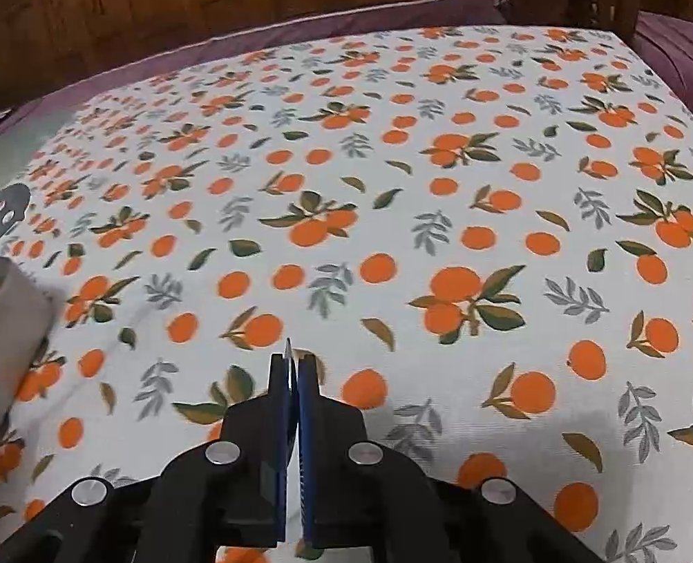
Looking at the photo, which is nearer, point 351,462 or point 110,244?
point 351,462

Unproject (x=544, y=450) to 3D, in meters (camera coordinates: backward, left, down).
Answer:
(-0.160, -0.087, 0.073)

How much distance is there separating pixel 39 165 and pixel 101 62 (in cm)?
107.8

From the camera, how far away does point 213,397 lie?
205 millimetres

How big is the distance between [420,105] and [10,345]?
0.381 metres

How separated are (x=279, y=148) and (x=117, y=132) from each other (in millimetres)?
275

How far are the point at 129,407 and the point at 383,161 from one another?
9.44 inches

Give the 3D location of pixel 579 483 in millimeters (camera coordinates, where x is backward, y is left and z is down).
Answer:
(-146, -101, 85)

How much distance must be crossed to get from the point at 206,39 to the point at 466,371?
130.1cm

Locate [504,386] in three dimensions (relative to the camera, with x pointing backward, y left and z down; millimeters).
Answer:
(-183, -73, 48)

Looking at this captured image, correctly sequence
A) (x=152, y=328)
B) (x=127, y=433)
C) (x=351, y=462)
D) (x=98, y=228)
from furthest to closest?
(x=98, y=228)
(x=152, y=328)
(x=127, y=433)
(x=351, y=462)

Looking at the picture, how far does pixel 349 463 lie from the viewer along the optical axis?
8.1 centimetres

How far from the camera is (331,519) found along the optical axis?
0.223 ft

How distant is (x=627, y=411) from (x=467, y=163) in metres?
0.197

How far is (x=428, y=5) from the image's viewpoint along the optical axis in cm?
87.4

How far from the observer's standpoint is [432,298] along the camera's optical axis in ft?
0.728

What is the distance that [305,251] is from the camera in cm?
26.1

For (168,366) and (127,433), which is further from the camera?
(168,366)

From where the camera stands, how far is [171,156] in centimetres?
38.2

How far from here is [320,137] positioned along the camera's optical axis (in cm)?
34.6

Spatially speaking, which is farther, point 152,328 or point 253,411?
point 152,328

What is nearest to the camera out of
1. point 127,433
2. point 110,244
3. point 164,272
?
point 127,433

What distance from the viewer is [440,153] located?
301 mm
